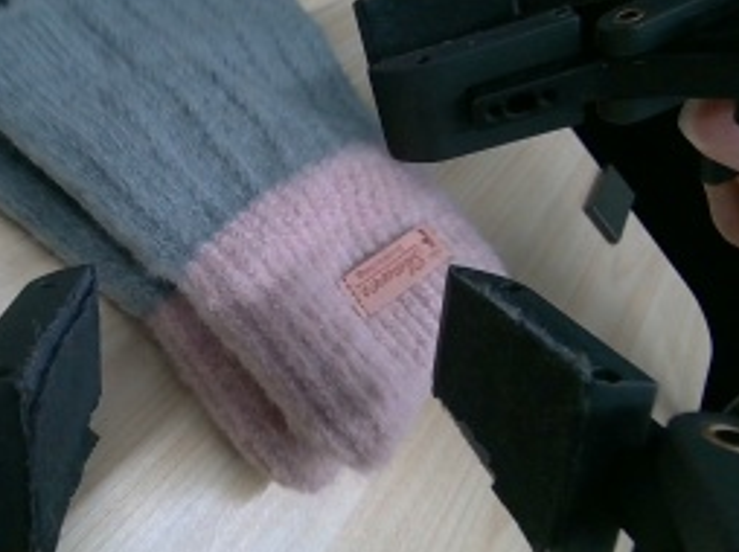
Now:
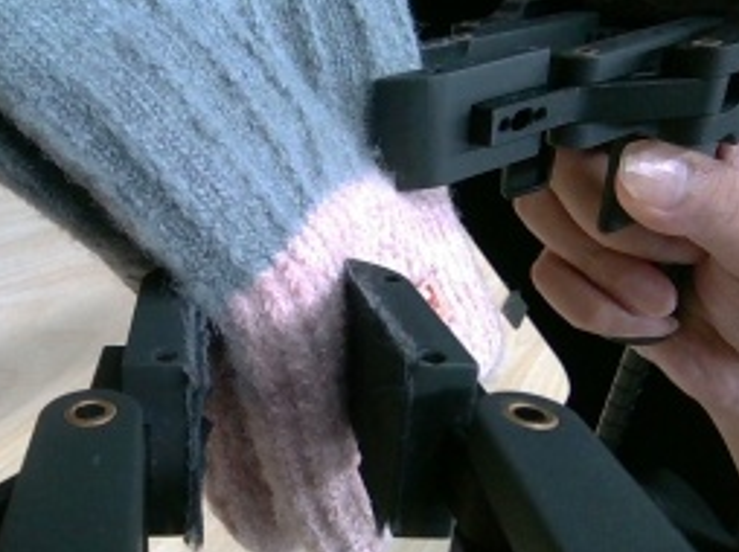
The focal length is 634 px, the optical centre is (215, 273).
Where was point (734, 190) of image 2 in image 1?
out of view
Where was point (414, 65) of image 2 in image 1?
moved
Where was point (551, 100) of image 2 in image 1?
moved
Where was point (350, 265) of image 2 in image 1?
moved
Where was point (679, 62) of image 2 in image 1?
moved
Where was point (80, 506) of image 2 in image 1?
on the gripper
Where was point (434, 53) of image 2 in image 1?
moved
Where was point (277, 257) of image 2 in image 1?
moved
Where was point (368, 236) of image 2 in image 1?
moved
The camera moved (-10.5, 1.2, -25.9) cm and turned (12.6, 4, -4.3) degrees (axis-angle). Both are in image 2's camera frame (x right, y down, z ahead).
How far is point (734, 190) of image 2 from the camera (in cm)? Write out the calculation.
In image 1: out of view, so can't triangulate
Estimated depth: about 14.8 cm
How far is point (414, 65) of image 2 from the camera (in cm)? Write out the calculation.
In image 1: it moved, so can't triangulate
Estimated depth: about 13.6 cm
